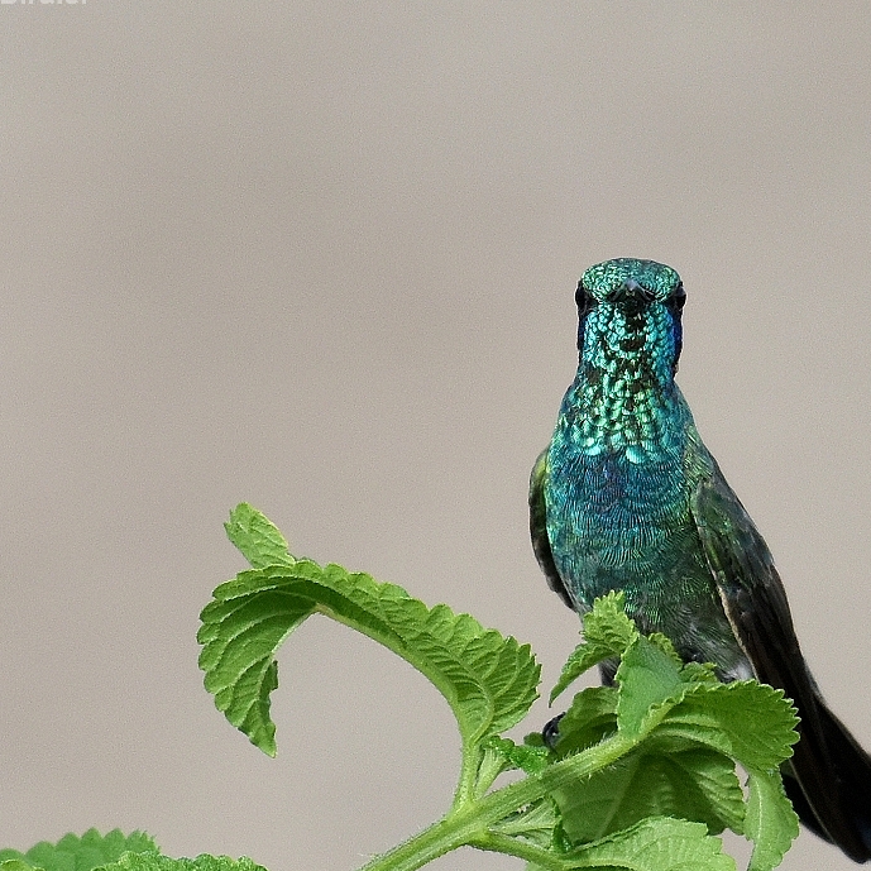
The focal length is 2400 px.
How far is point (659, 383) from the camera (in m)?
0.403
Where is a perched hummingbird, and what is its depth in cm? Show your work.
Position in the image: (689, 545)
Endpoints: (577, 295), (861, 861)
Size in the image = sqrt((861 - 577)**2 + (861 - 295)**2) = 633 px
Physical size ~ 10.9 cm
Distance = focal length * physical size / size in the image = 2400 * 10.9 / 633 = 41.3 cm
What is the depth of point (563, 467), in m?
0.416
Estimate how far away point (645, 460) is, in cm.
40.9
